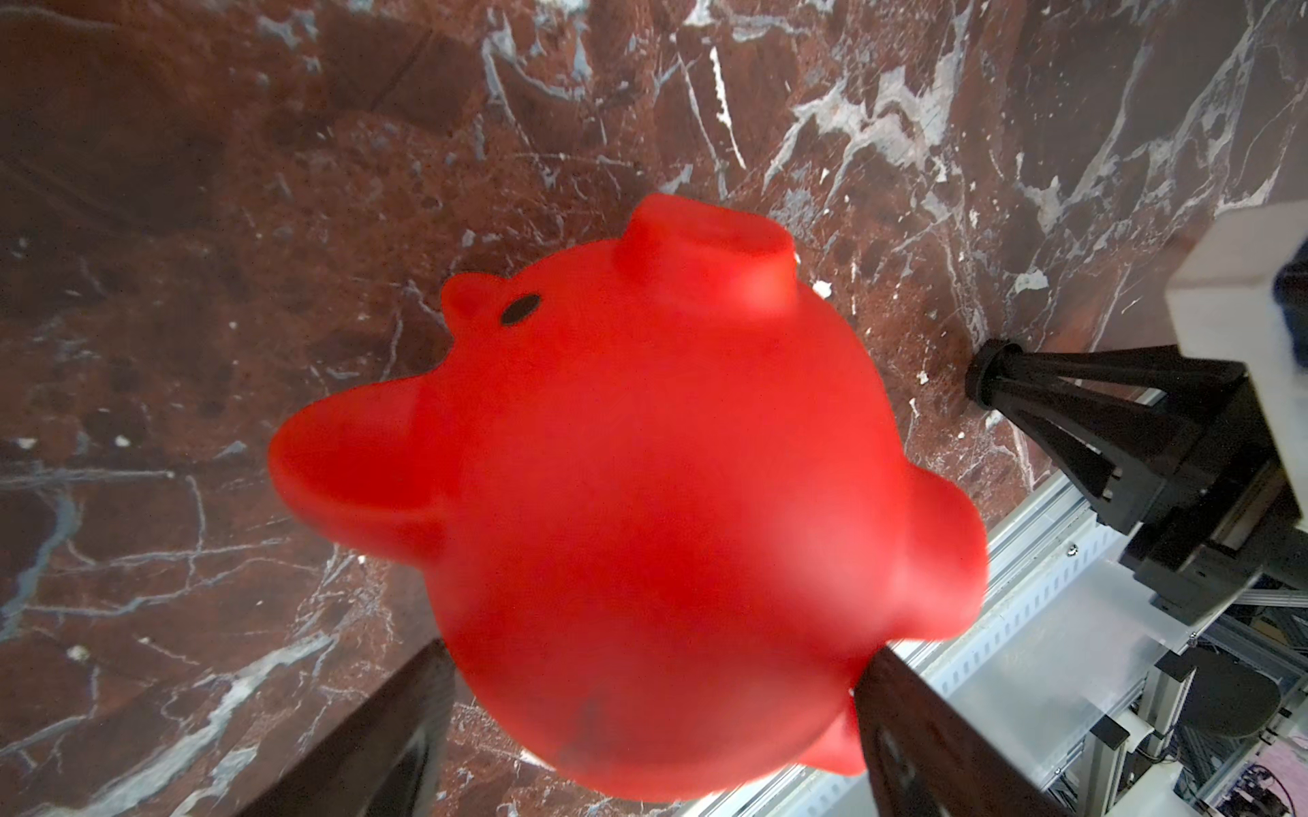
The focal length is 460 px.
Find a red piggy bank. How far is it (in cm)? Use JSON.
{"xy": [637, 496], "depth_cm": 6.7}
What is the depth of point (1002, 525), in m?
0.302
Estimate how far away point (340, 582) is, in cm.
14.3
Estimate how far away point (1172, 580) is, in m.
0.173
